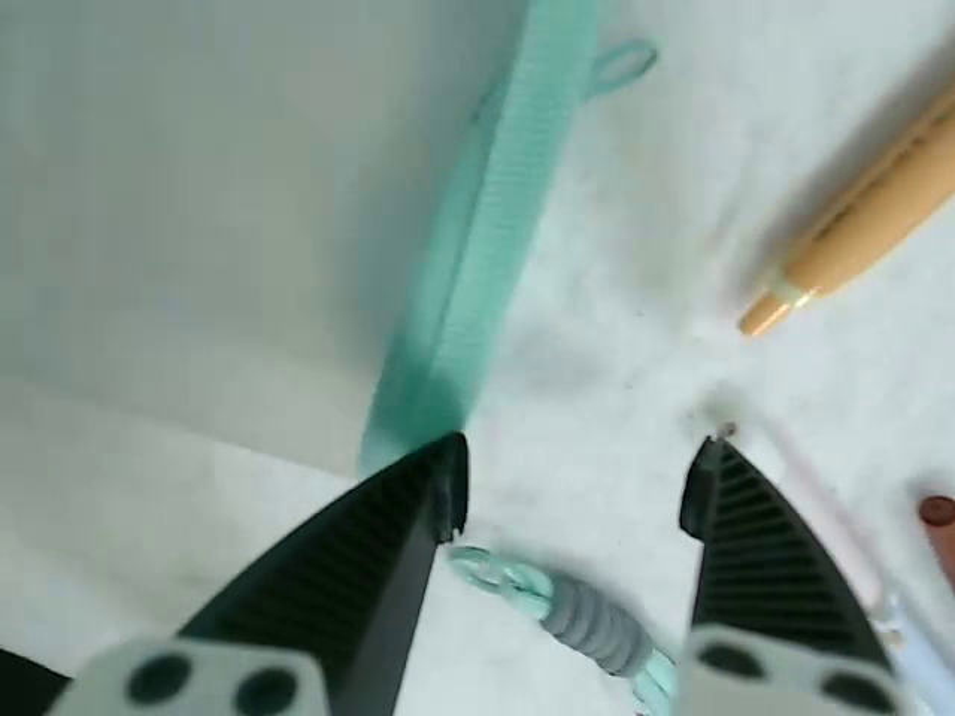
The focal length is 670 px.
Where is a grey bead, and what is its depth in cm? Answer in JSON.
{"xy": [582, 618], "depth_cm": 18.6}
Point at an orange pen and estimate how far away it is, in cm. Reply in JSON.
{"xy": [851, 224], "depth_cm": 11.8}
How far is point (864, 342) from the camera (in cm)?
13.3
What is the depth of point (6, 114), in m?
0.127
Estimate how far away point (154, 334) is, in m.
0.156
